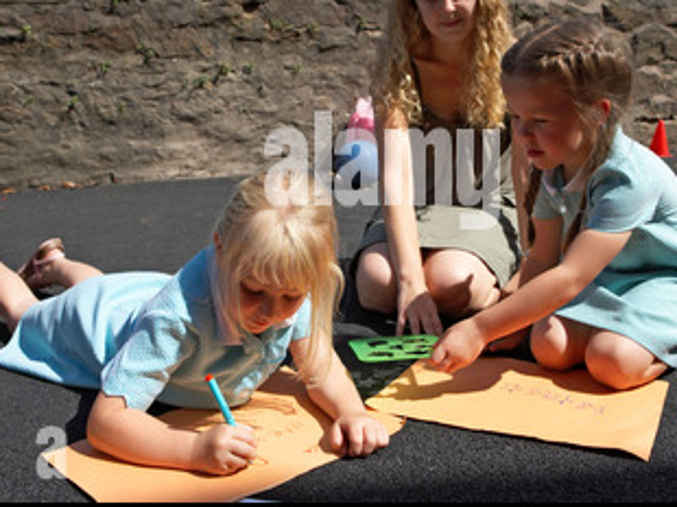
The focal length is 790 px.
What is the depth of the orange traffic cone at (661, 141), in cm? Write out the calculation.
Endpoints: (659, 119), (667, 158)
Real span ≈ 28.6 cm
Span in pixels = √((667 - 659)² + (158 - 119)²) = 40 px
Distance from the camera = focal length · real span / span in pixels = 790 · 28.6 / 40 = 564.9 cm
